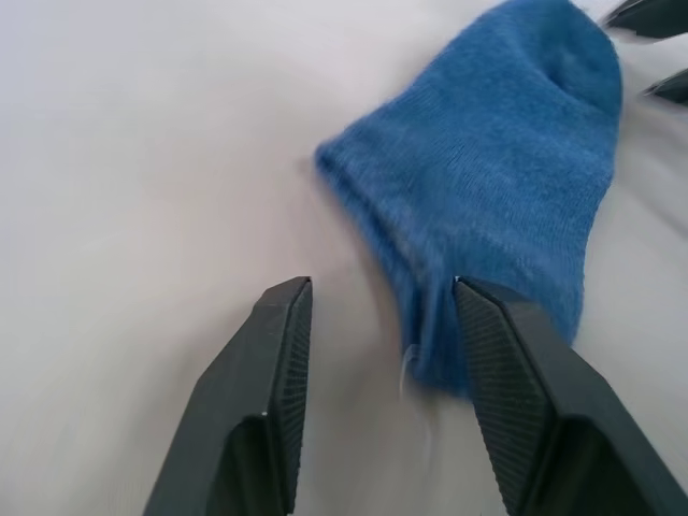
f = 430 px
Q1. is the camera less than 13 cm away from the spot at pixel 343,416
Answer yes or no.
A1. Yes

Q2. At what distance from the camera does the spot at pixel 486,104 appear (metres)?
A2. 0.153 m

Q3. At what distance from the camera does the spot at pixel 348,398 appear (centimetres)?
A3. 9.4 cm

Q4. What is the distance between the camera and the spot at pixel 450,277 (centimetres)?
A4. 10.9 cm

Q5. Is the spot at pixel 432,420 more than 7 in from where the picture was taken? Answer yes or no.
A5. No

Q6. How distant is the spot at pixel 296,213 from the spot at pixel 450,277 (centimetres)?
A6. 4.4 cm

